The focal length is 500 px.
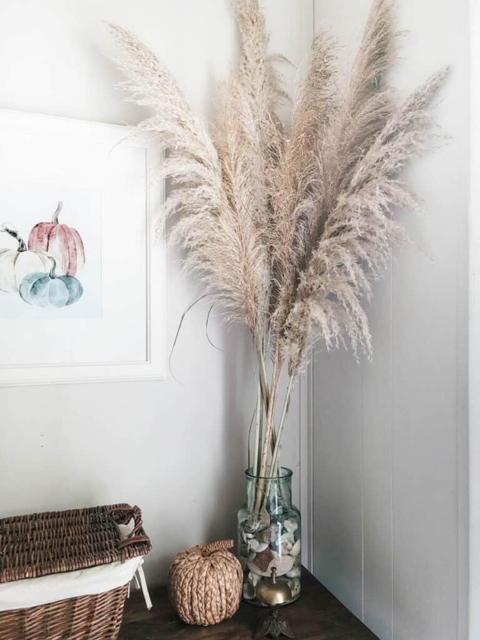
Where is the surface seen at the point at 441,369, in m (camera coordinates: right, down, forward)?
(0.38, 0.09, 0.94)

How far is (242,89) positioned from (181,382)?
726 millimetres

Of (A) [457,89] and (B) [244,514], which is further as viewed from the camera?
(B) [244,514]

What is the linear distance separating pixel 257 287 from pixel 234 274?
64 mm

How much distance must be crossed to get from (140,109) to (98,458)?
33.8 inches

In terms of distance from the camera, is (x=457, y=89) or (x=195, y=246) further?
(x=195, y=246)

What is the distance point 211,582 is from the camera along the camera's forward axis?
3.50 ft

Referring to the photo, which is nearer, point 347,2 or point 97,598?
point 97,598

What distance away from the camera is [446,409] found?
0.93 meters

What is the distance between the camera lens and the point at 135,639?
1.04 m

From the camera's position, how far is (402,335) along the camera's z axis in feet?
3.44

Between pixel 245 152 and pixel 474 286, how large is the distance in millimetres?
570

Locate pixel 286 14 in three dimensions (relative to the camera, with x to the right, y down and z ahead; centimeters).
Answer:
(13, -85, 139)

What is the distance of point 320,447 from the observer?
1.35m

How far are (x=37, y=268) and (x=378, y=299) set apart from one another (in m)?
0.78

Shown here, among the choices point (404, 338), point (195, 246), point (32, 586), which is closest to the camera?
point (32, 586)

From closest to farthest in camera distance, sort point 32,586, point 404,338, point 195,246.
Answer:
point 32,586
point 404,338
point 195,246

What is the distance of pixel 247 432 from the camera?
4.42 ft

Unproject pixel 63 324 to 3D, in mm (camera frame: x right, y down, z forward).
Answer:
(-412, 11, 1172)

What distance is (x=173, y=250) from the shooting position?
4.17 feet

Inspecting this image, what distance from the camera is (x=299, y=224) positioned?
112 centimetres

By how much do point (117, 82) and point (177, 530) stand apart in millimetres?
1120

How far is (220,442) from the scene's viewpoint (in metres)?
1.33
